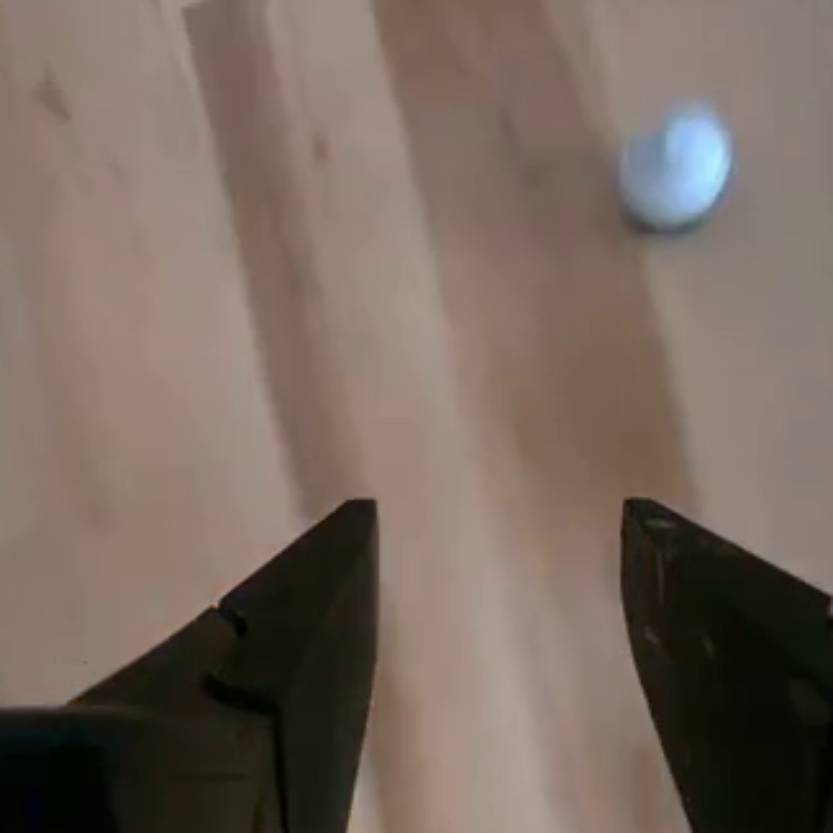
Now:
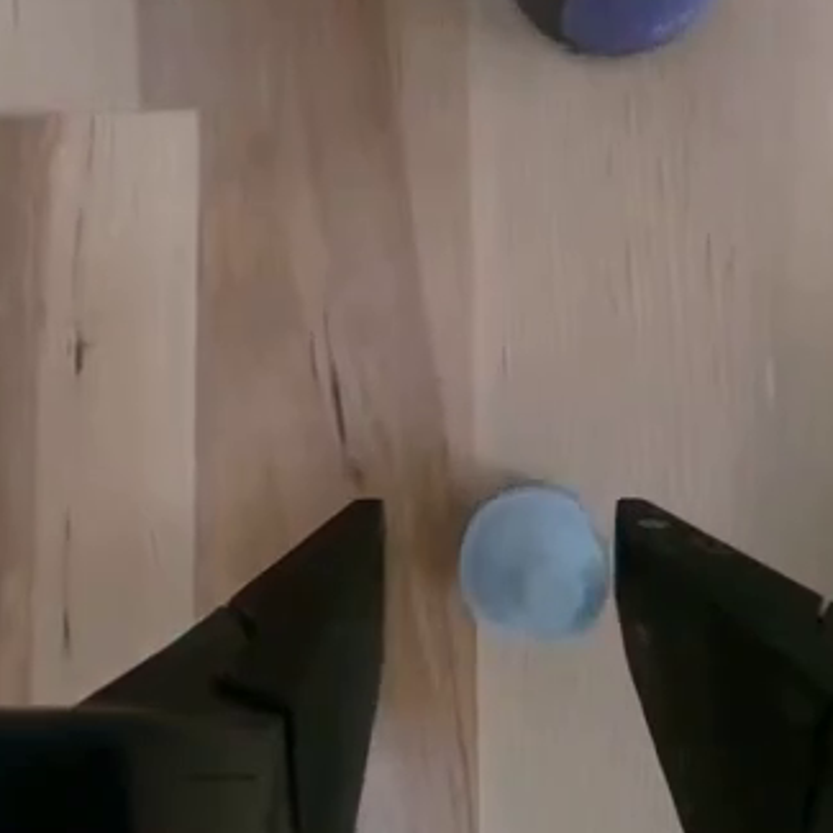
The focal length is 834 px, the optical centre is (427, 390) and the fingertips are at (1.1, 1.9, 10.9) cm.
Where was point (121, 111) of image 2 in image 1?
out of view
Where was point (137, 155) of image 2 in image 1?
out of view
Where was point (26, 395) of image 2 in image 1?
[292, 190]
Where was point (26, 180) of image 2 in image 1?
[250, 32]
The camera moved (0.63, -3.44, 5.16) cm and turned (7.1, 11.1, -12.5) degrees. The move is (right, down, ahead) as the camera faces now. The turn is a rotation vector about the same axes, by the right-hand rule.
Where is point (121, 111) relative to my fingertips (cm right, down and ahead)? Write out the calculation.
In image 1: out of view, so can't triangulate
Depth by eye ≈ 14.1 cm
Right of the camera = (x − centre x) × depth / focal length = (121 − 427) × 14.1 / 834 = -5.2 cm
Down from the camera = (y − centre y) × depth / focal length = (111 − 390) × 14.1 / 834 = -4.7 cm
From the fingertips = (right, down, depth) − fingertips = (-5.2, -4.7, 14.1) − (1.1, 1.9, 10.9) = (-6.3, -6.6, 3.2) cm
If I closed now, would that point be between the fingertips? no
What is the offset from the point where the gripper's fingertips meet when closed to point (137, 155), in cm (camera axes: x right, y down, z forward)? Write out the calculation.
In image 1: out of view, so can't triangulate
Depth by eye ≈ 14.0 cm
Right of the camera = (x − centre x) × depth / focal length = (137 − 427) × 14.0 / 834 = -4.9 cm
Down from the camera = (y − centre y) × depth / focal length = (155 − 390) × 14.0 / 834 = -3.9 cm
From the fingertips = (right, down, depth) − fingertips = (-4.9, -3.9, 14.0) − (1.1, 1.9, 10.9) = (-6.0, -5.8, 3.1) cm
If I closed now, would that point be between the fingertips? no
